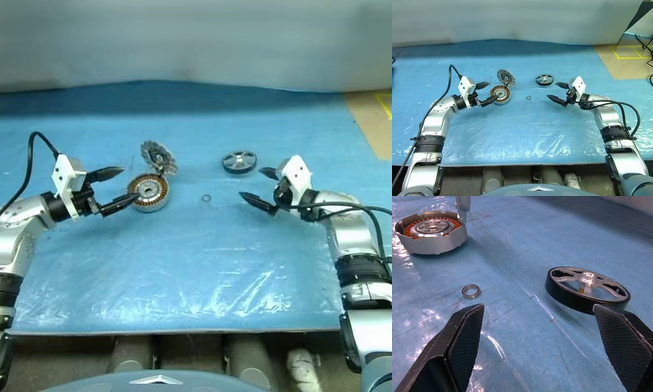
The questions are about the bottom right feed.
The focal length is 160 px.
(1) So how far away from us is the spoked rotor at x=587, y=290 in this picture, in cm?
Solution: approximately 15.7 centimetres
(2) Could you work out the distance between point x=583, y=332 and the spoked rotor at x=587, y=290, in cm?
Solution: approximately 4.3 centimetres
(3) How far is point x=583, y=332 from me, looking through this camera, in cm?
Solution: approximately 16.2 centimetres
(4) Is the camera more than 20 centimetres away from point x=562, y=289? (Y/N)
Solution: N
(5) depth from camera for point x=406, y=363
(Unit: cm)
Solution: approximately 13.0 centimetres
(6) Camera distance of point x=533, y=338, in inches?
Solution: approximately 6.1 inches
